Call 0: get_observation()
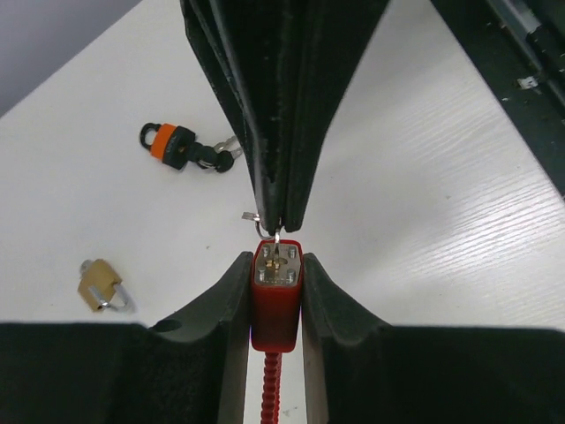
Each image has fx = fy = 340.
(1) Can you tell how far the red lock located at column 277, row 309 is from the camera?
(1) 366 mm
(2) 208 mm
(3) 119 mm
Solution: (3)
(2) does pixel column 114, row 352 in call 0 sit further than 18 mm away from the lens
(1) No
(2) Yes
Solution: (2)
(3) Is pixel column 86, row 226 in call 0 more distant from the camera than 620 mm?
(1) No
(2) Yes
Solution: (1)
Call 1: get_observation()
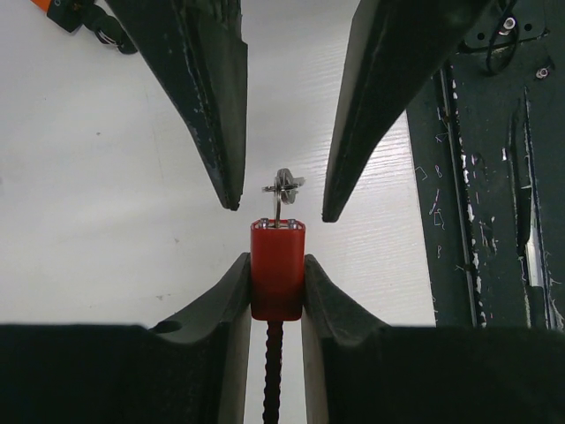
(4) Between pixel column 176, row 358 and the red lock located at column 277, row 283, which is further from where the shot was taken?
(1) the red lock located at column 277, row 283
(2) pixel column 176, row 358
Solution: (1)
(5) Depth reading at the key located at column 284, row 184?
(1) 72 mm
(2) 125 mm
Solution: (2)
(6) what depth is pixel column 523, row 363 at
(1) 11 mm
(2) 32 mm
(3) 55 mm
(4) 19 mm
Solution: (2)
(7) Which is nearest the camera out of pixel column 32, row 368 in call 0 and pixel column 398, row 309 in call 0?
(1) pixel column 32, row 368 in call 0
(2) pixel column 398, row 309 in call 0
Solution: (1)
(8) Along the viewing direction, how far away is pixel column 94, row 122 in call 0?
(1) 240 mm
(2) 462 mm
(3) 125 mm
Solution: (2)
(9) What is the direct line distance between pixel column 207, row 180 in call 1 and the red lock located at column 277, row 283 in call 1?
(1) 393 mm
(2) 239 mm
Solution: (2)
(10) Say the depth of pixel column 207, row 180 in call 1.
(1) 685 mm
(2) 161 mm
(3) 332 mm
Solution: (3)
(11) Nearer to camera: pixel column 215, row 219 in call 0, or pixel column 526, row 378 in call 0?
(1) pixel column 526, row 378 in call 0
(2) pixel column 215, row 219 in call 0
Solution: (1)
